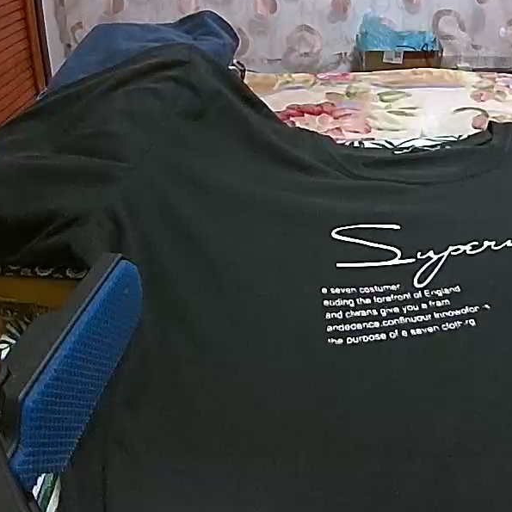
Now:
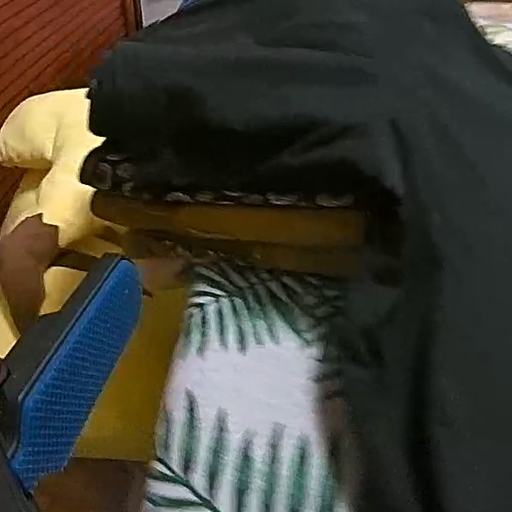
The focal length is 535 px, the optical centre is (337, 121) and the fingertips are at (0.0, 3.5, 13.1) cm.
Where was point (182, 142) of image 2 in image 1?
out of view
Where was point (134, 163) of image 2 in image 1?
out of view
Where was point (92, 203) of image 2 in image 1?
out of view
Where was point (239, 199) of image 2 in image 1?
[18, 271]
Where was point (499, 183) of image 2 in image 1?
[237, 259]
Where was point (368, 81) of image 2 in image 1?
[111, 180]
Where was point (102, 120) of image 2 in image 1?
out of view
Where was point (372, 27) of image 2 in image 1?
[130, 133]
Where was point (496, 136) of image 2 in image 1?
[247, 217]
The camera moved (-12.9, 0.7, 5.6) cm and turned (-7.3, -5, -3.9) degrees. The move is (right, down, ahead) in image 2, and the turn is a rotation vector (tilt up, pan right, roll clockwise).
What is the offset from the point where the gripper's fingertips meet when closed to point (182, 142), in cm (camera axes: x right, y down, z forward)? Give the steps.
In image 1: out of view, so can't triangulate
Depth ≈ 24.4 cm
Right of the camera ≈ -7.3 cm
Down from the camera ≈ 1.0 cm
Offset = (right, down, depth) − fingertips = (-7.3, 1.0, 24.4) − (0.0, 3.5, 13.1) = (-7.3, -2.5, 11.3) cm
If I closed now, would that point be between the fingertips? no
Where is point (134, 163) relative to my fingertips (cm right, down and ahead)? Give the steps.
In image 1: out of view, so can't triangulate
Depth ≈ 25.3 cm
Right of the camera ≈ -10.1 cm
Down from the camera ≈ 2.1 cm
Offset = (right, down, depth) − fingertips = (-10.1, 2.1, 25.3) − (0.0, 3.5, 13.1) = (-10.1, -1.4, 12.2) cm
If I closed now, would that point be between the fingertips? no
